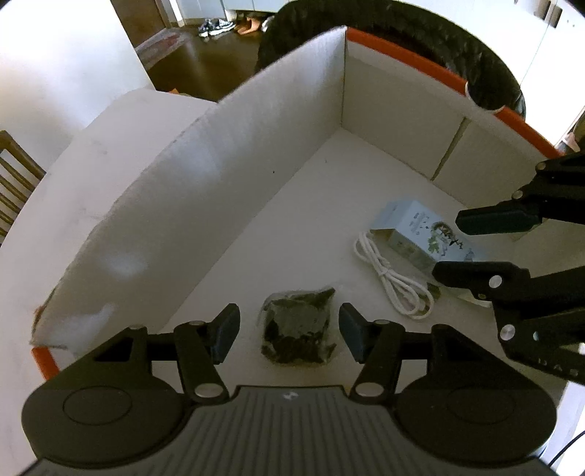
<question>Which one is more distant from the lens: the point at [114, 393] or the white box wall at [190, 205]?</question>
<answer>The white box wall at [190, 205].</answer>
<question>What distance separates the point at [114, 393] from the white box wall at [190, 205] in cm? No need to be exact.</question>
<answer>~10 centimetres.</answer>
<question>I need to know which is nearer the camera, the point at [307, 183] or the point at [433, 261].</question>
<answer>The point at [433, 261].</answer>
